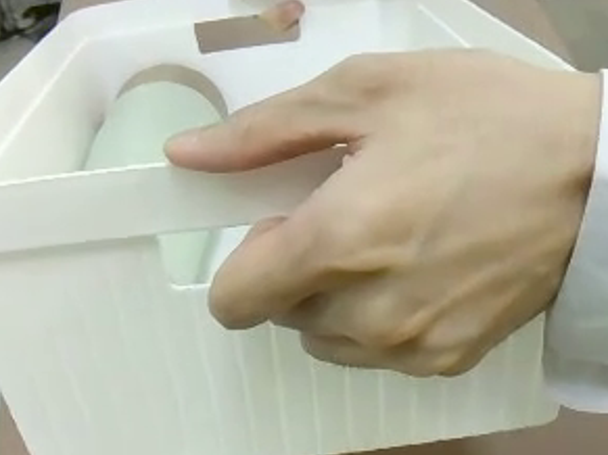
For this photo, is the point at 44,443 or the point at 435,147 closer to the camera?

point at 435,147

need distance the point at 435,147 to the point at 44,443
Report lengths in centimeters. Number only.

23.2

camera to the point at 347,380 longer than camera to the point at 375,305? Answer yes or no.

yes

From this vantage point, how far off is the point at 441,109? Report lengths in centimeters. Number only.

20.3

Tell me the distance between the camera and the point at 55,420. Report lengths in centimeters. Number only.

31.5

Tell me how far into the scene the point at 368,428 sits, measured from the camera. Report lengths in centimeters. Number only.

32.1

